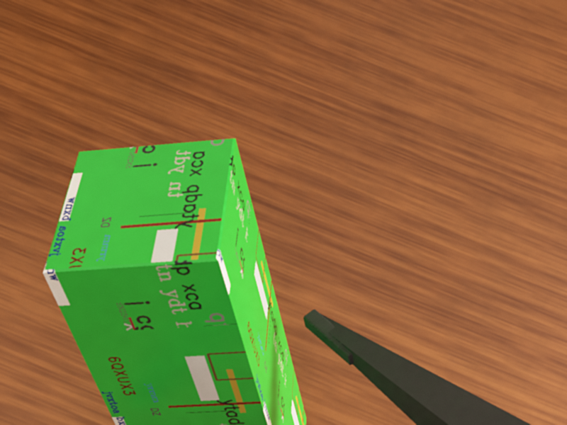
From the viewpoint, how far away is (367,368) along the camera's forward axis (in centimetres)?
45.7

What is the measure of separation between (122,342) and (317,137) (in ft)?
1.03

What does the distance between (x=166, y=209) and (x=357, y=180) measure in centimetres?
30.7

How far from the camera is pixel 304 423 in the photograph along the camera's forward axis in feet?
1.83

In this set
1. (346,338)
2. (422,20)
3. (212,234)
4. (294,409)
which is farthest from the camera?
(422,20)

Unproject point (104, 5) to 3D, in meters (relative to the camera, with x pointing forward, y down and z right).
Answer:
(0.717, -0.144, -0.124)

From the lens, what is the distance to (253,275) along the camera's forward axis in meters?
0.45

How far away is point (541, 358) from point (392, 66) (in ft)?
0.72

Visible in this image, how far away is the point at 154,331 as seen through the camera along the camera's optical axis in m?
0.41

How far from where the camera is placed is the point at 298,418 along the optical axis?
53.8 cm

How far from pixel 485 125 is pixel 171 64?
0.22m

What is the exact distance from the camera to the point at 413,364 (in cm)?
44.6

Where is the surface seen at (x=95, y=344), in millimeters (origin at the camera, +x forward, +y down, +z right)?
(419, 53, -76)

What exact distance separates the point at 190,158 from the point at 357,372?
0.919ft

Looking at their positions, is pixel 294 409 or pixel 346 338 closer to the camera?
pixel 346 338

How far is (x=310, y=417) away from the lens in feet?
2.13

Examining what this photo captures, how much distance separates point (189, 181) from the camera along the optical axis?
412 millimetres

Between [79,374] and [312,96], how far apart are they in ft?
0.79

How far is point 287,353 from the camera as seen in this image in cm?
52.0

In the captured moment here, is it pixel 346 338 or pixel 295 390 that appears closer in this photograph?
pixel 346 338

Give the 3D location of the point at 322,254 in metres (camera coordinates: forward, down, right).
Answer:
(0.678, 0.028, 0.025)

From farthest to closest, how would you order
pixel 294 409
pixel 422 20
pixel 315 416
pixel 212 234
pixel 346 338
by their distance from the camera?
pixel 422 20, pixel 315 416, pixel 294 409, pixel 346 338, pixel 212 234

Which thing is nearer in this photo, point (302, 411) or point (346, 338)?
point (346, 338)
